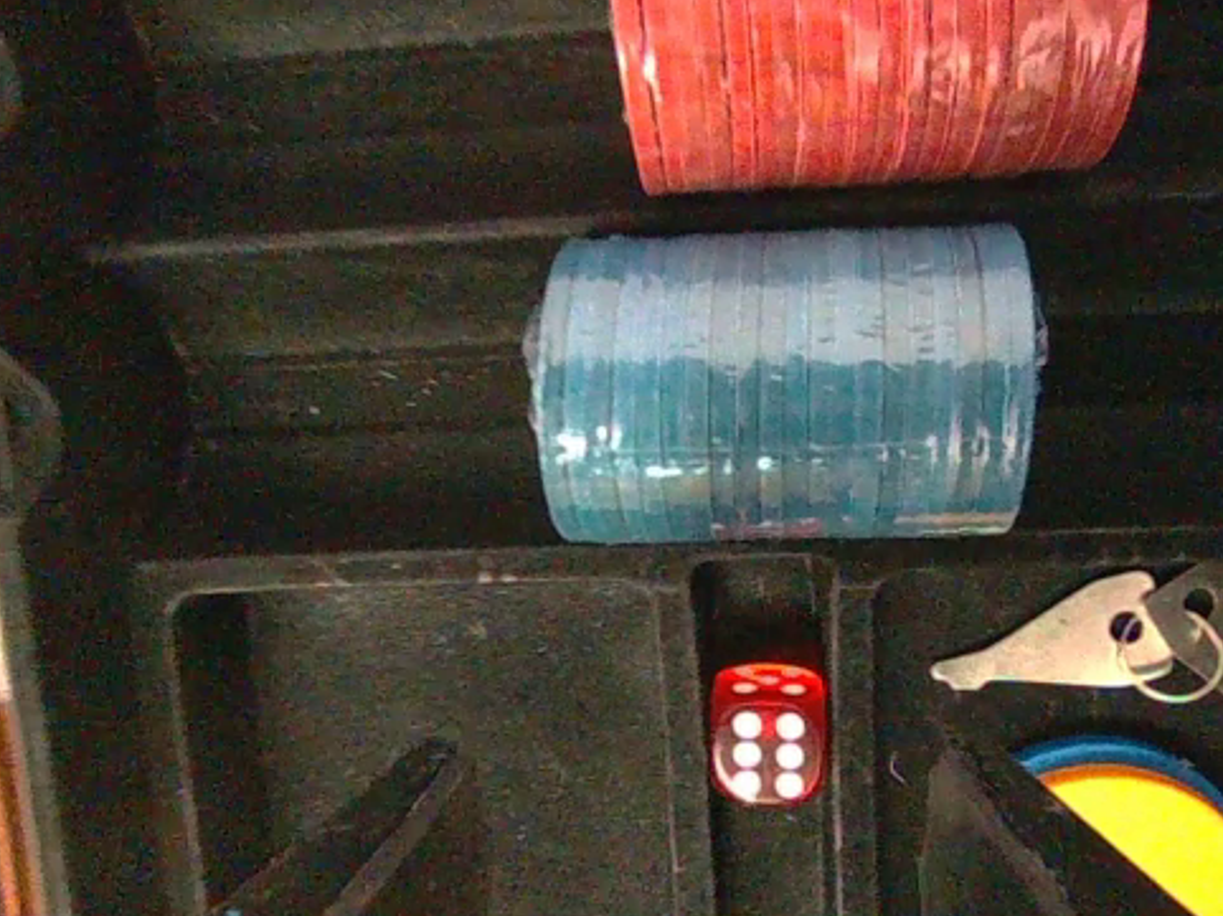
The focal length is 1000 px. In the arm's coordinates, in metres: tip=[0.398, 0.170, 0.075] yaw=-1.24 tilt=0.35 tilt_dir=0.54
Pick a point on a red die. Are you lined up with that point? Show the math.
Red die: pixel (767, 704)
Spot straight below the gripper: (731, 623)
Offset right in the picture ≈ 0.006 m
Offset up in the picture ≈ -0.008 m
Picture right, in the arm's axes = (cos(yaw), sin(yaw)) = (cos(-1.24), sin(-1.24)) = (0.325, -0.946)
Picture up, in the arm's axes = (-sin(yaw), cos(yaw)) = (0.946, 0.325)
Move = offset right × picture right + offset up × picture up = 0.006 × (0.325, -0.946) + (-0.008) × (0.946, 0.325) = (-0.006, -0.008) m
Target = tip + move = (0.398, 0.170) + (-0.006, -0.008) = (0.392, 0.162) m
Length of the move = √((-0.006)² + (-0.008)²) = 0.010 m
Lined up (within 0.02 m)? 0.010 < 0.02, so yes
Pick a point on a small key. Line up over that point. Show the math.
Small key: pixel (1072, 645)
Spot straight below the gripper: (731, 623)
Offset right in the picture ≈ 0.051 m
Offset up in the picture ≈ -0.004 m
Picture right, in the arm's axes = (cos(yaw), sin(yaw)) = (cos(-1.24), sin(-1.24)) = (0.325, -0.946)
Picture up, in the arm's axes = (-sin(yaw), cos(yaw)) = (0.946, 0.325)
Move = offset right × picture right + offset up × picture up = 0.051 × (0.325, -0.946) + (-0.004) × (0.946, 0.325) = (0.013, -0.050) m
Target = tip + move = (0.398, 0.170) + (0.013, -0.050) = (0.411, 0.120) m
Length of the move = √(0.013² + (-0.050)²) = 0.052 m
Already lined up (within 0.02 m)? 0.052 ≥ 0.02, so no
